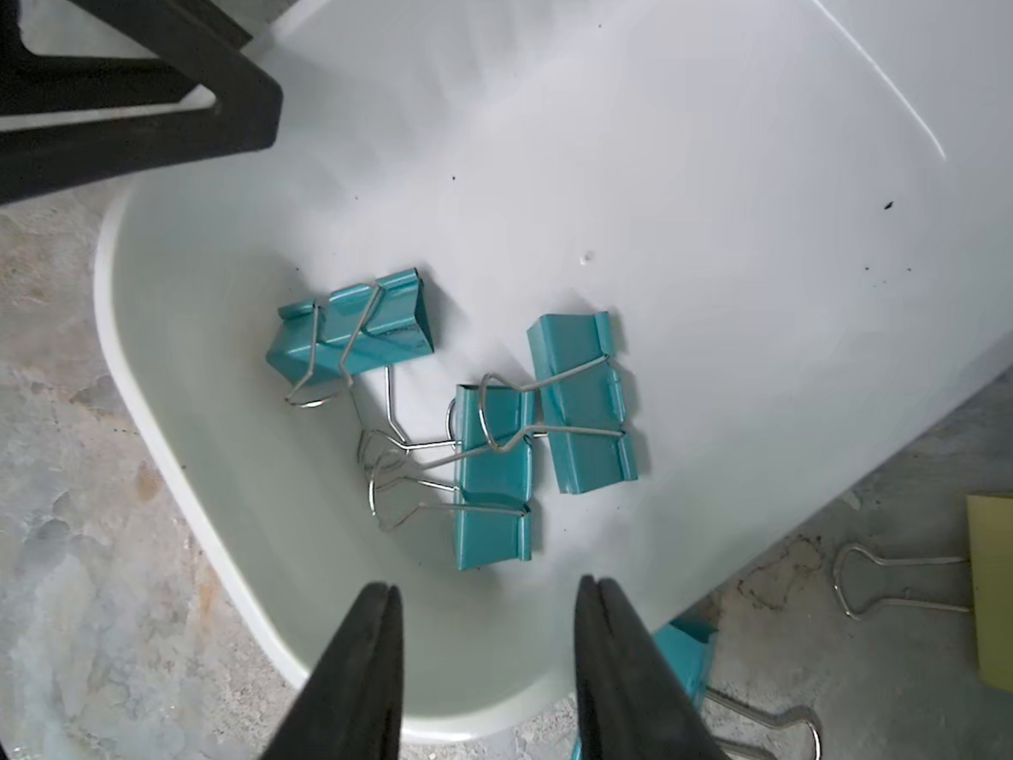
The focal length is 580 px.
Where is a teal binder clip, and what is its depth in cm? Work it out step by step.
Position in the image: (491, 477)
Edges: (456, 477), (532, 480)
Size in the image = sqrt((532 - 456)^2 + (480 - 477)^2) = 76 px
Physical size: about 2.4 cm
Depth = focal length * physical size / size in the image = 580 * 2.4 / 76 = 18.3 cm
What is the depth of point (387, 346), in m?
0.192
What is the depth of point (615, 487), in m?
0.182
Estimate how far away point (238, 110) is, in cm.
13.9
